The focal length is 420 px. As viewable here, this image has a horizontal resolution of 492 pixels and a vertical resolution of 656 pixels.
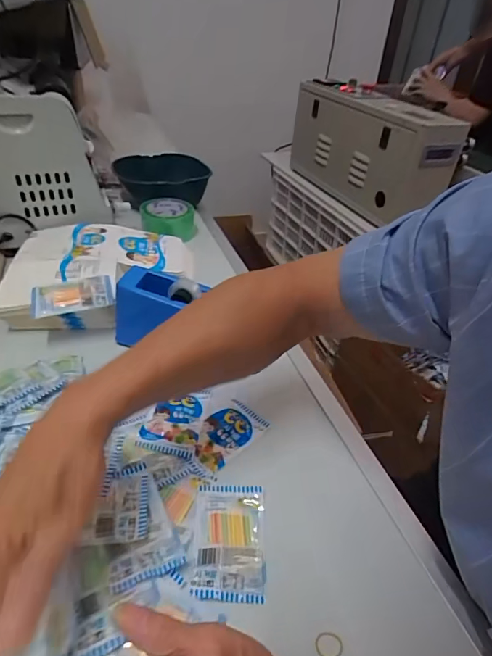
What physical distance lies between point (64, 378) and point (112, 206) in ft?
1.500

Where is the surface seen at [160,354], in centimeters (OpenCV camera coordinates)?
(-6.5, 2.0, 32.1)

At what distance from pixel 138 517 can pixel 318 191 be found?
114.8 centimetres

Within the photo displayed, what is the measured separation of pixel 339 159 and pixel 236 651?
4.076 feet

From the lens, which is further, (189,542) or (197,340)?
(189,542)

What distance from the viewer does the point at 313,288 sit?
0.353 meters

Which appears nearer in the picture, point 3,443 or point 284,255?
point 3,443

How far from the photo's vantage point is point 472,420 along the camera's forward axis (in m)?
0.269

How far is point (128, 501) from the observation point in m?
0.370

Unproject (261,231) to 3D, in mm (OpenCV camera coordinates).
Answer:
(83, -516, 2254)

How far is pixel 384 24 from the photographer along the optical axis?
198.8cm

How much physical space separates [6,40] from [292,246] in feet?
3.230

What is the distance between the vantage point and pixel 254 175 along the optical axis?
1867 millimetres

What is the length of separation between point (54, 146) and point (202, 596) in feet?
2.263

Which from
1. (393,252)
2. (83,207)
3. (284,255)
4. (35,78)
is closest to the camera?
(393,252)

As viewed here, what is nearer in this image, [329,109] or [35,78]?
[35,78]

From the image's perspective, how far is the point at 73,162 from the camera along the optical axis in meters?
0.722

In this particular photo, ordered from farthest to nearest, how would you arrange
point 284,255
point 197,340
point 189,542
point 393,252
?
1. point 284,255
2. point 189,542
3. point 197,340
4. point 393,252

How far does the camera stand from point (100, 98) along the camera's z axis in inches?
53.53

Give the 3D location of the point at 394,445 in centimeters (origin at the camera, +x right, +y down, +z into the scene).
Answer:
(34.1, 27.0, 96.3)

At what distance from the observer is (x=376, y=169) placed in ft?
3.382

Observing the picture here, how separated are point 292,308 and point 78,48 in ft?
3.705

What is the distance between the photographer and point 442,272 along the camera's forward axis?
265 millimetres
